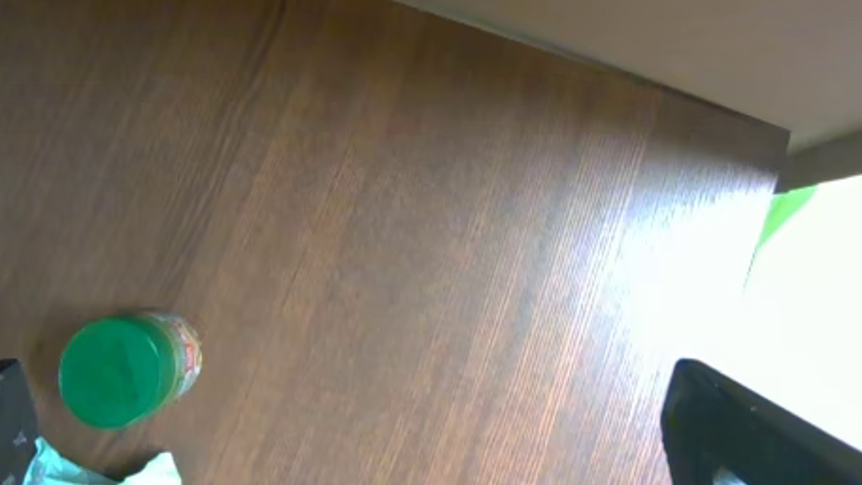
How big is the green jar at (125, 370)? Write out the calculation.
Actual size ≈ 9.1 cm
Endpoints: (59, 382), (200, 358)
Size in the image = √((200 − 59)² + (382 − 358)²) = 143 px
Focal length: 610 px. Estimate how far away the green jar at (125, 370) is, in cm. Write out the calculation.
Depth = focal length × actual size / size in the image = 610 × 9.1 / 143 = 38.8 cm
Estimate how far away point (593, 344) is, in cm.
43.6
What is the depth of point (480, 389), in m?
0.436
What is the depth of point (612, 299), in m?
0.439
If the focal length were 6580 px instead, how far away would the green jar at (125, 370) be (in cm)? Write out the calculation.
Depth = focal length × actual size / size in the image = 6580 × 9.1 / 143 = 418.7 cm
